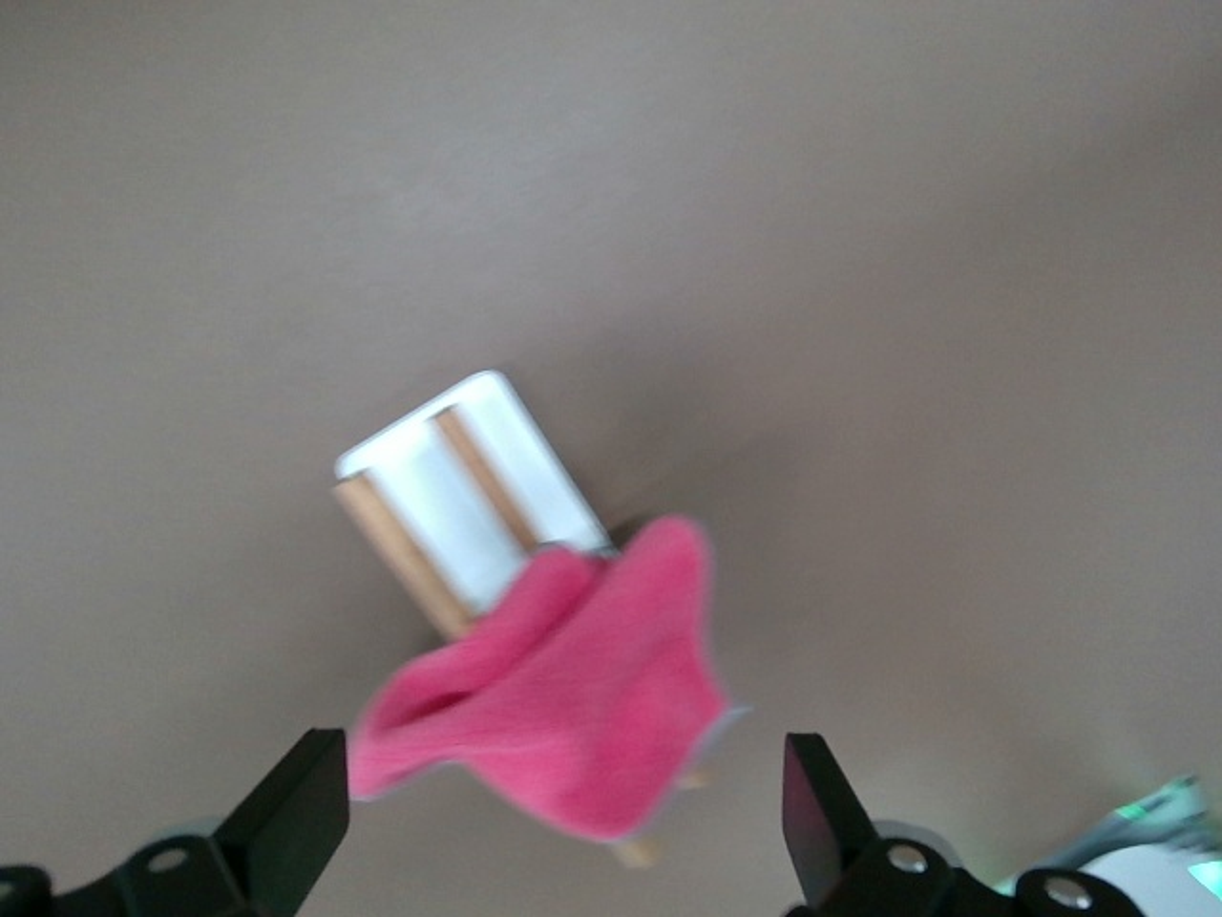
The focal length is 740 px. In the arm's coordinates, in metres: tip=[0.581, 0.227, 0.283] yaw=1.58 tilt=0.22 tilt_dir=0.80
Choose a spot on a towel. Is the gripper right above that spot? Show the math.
Towel: pixel (579, 698)
Going straight down, the gripper lands at: (524, 461)
Gap right in the image ≈ 0.016 m
Gap up in the image ≈ -0.078 m
Image right, in the arm's axes = (cos(yaw), sin(yaw)) = (cos(1.58), sin(1.58)) = (-0.009, 1.000)
Image up, in the arm's axes = (-sin(yaw), cos(yaw)) = (-1.000, -0.009)
Move = gap right * image right + gap up * image up = 0.016 * (-0.009, 1.000) + (-0.078) * (-1.000, -0.009) = (0.078, 0.017) m
New position = tip + move = (0.581, 0.227) + (0.078, 0.017) = (0.659, 0.244) m
Distance to move = sqrt(0.078^2 + 0.017^2) = 0.080 m
Lined up (within 0.02 m)? 0.080 >= 0.02, so no
